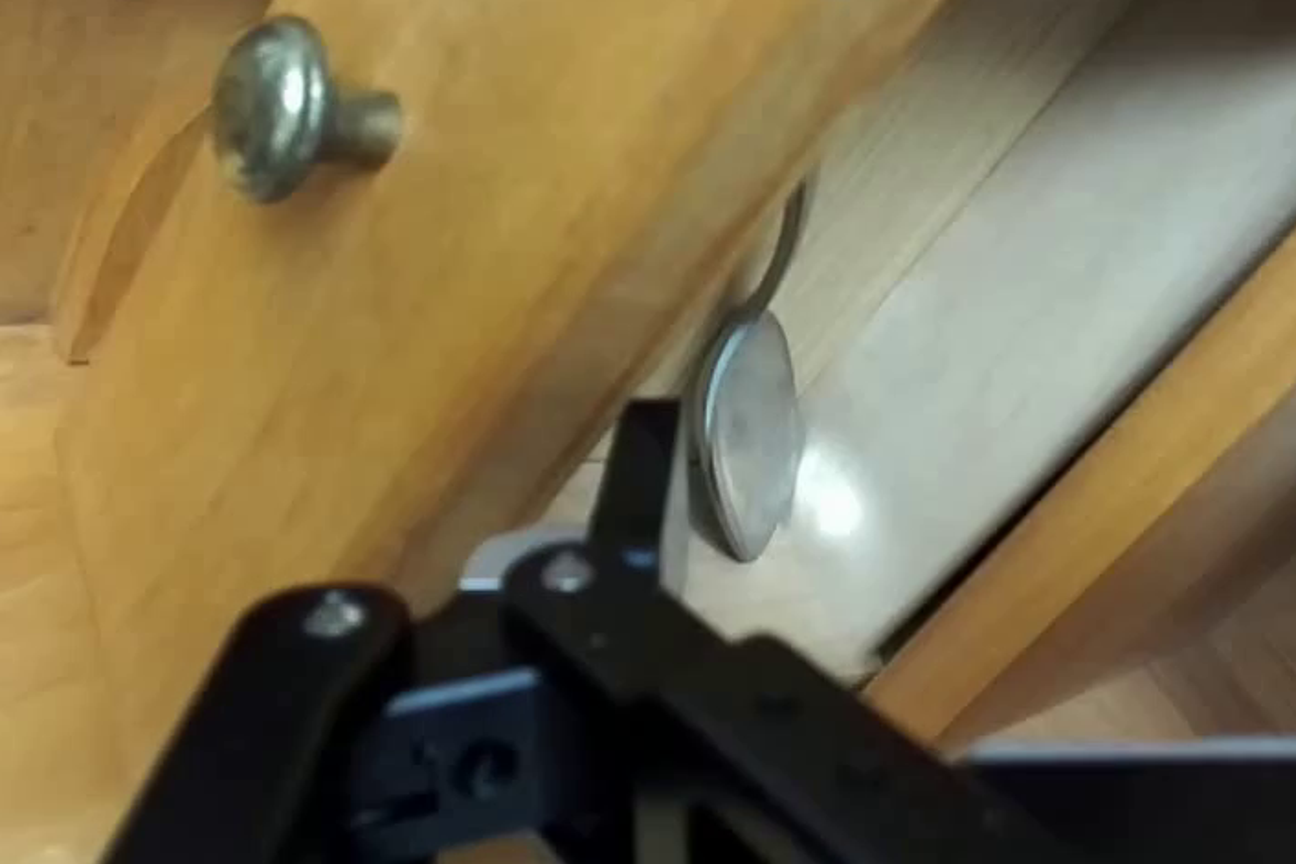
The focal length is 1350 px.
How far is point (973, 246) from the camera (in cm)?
28.6
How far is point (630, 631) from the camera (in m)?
0.108
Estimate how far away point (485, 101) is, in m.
0.143
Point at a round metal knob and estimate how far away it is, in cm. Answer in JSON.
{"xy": [292, 121], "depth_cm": 14.3}
